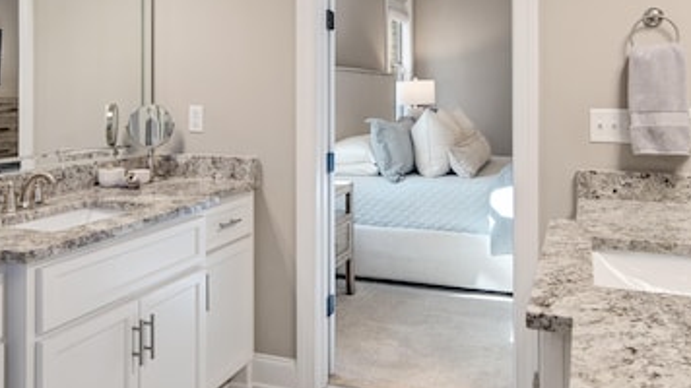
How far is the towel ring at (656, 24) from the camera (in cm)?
196.2
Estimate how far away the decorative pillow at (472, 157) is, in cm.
419.3
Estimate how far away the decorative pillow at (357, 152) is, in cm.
419.5
